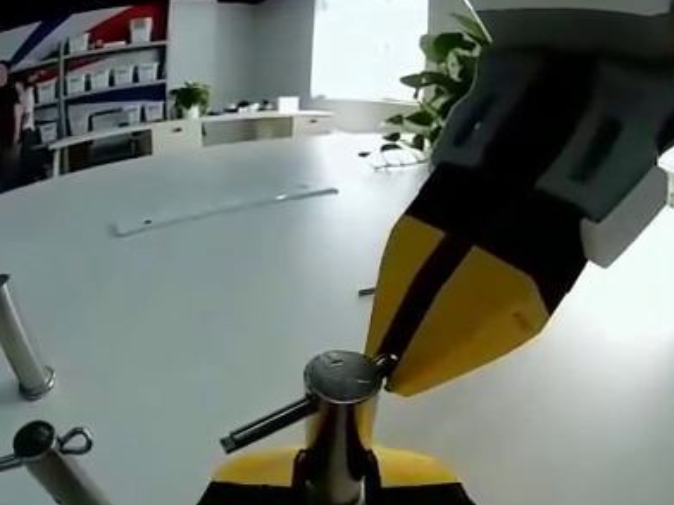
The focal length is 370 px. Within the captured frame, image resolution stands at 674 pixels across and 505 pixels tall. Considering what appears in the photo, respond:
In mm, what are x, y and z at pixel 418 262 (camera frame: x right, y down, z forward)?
(23, 3, 104)

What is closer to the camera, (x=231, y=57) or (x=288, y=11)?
(x=288, y=11)

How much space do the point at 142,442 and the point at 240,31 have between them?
599.4 cm

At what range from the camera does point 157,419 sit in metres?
0.14

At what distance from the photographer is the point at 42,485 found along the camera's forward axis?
0.06 meters

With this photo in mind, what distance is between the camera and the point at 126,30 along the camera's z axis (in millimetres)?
3867

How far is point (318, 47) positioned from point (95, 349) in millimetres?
4593

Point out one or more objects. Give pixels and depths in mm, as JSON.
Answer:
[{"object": "upright metal pin", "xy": [340, 395], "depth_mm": 80}, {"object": "cotter pin", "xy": [266, 424], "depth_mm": 80}]

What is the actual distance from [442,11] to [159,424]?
3.14 metres

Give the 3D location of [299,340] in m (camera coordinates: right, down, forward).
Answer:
(-0.021, 0.049, 0.201)

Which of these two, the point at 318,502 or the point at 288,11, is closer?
the point at 318,502

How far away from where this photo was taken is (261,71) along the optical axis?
5039 mm

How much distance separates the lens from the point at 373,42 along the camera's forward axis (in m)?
3.29

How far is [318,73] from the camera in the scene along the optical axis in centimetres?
407.3

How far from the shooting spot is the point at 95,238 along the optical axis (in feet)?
1.08

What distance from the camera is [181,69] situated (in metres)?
4.45

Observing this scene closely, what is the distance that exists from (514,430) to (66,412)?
21.8cm

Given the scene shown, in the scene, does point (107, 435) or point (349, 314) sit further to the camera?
point (349, 314)
